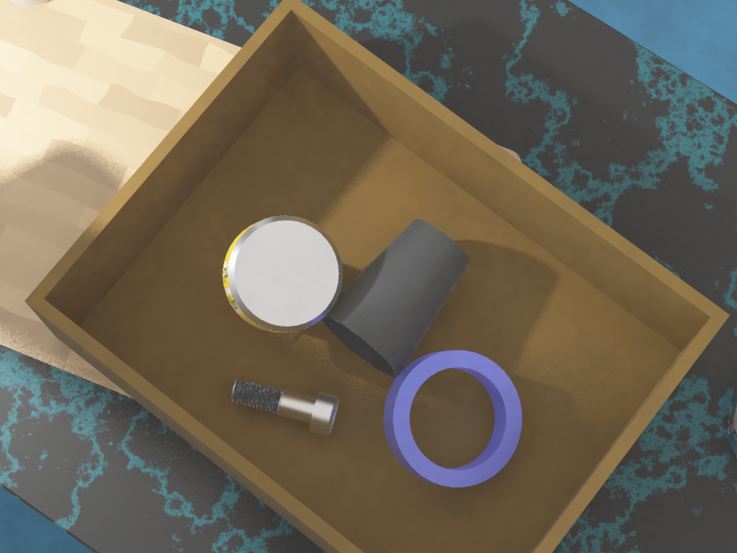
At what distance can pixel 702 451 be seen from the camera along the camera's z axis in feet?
4.193

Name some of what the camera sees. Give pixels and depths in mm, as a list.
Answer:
- can (282, 274): 1208 mm

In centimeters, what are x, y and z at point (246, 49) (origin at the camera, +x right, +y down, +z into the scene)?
(-9.0, -16.7, 123.1)

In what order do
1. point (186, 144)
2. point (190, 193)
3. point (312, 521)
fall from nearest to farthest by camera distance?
1. point (312, 521)
2. point (186, 144)
3. point (190, 193)

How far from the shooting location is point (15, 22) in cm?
136.6

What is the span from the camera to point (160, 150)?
1211 millimetres

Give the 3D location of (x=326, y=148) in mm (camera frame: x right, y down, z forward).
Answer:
(-33, -102, 1334)

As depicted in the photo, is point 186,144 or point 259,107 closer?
point 186,144

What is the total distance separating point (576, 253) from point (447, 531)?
231mm

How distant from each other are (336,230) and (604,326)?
0.732 ft

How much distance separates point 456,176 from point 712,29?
111.5cm

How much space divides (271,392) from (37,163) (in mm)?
271

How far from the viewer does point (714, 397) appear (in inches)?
50.73

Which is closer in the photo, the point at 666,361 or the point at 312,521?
the point at 312,521

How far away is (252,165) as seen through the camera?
133.1cm

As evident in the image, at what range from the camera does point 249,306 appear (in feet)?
3.942

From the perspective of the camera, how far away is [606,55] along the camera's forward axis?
53.51 inches

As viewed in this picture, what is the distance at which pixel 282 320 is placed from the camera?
1.206 m
